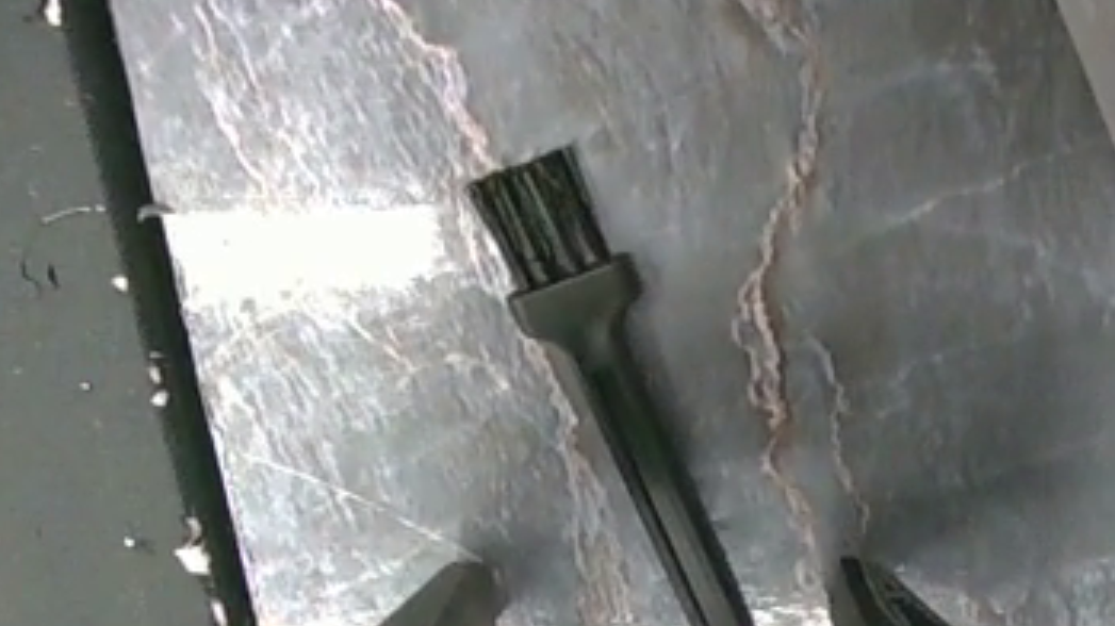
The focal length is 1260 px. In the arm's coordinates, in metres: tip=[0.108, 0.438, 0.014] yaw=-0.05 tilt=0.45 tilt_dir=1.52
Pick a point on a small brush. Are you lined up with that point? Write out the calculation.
Small brush: pixel (627, 455)
Spot straight below the gripper: (665, 590)
Offset right in the image ≈ -0.004 m
Offset up in the image ≈ 0.018 m
Image right, in the arm's axes = (cos(yaw), sin(yaw)) = (cos(-0.05), sin(-0.05)) = (0.999, -0.050)
Image up, in the arm's axes = (-sin(yaw), cos(yaw)) = (0.050, 0.999)
Move = offset right · image right + offset up · image up = -0.004 · (0.999, -0.050) + 0.018 · (0.050, 0.999) = (-0.003, 0.018) m
Goal = tip + move = (0.108, 0.438) + (-0.003, 0.018) = (0.105, 0.456) m
Length of the move = √((-0.003)² + 0.018²) = 0.018 m
Lined up (within 0.02 m)? 0.018 < 0.02, so yes
